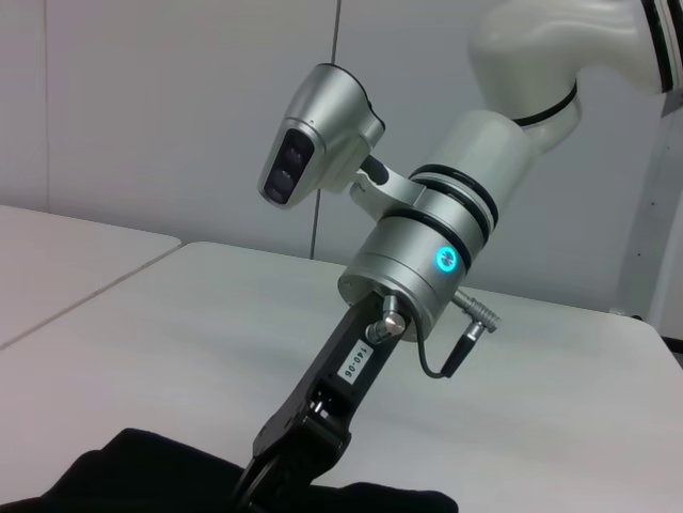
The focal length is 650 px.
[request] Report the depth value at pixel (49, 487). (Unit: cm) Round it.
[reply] 38
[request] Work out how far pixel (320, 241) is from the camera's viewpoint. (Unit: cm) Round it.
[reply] 86
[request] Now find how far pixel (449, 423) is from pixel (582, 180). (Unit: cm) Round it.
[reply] 41
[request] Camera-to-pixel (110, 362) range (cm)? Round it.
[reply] 53
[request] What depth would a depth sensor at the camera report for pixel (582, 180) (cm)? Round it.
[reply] 77
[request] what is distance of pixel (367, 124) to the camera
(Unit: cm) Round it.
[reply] 40
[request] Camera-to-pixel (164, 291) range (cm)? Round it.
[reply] 68
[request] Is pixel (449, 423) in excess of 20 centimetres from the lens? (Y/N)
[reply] Y
